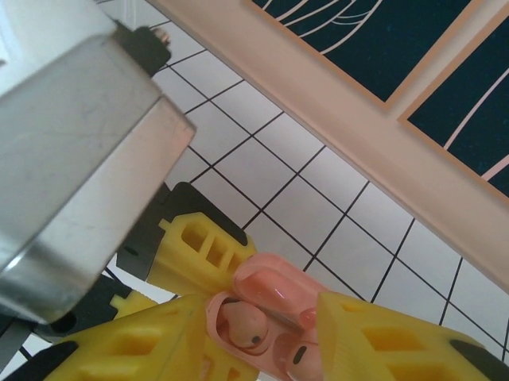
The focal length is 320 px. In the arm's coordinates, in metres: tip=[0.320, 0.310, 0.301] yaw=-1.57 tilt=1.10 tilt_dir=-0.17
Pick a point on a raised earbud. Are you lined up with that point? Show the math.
Raised earbud: at (298, 361)
Spot straight below the gripper: (239, 328)
Gap right in the image ≈ 0.025 m
Gap up in the image ≈ -0.009 m
Image right, in the arm's axes = (cos(yaw), sin(yaw)) = (cos(-1.57), sin(-1.57)) = (0.001, -1.000)
Image up, in the arm's axes = (-sin(yaw), cos(yaw)) = (1.000, 0.001)
Move = gap right * image right + gap up * image up = 0.025 * (0.001, -1.000) + (-0.009) * (1.000, 0.001) = (-0.009, -0.025) m
Goal = tip + move = (0.320, 0.310) + (-0.009, -0.025) = (0.311, 0.285) m
Length of the move = sqrt((-0.009)^2 + (-0.025)^2) = 0.027 m
Lined up (within 0.02 m)? 0.027 >= 0.02, so no
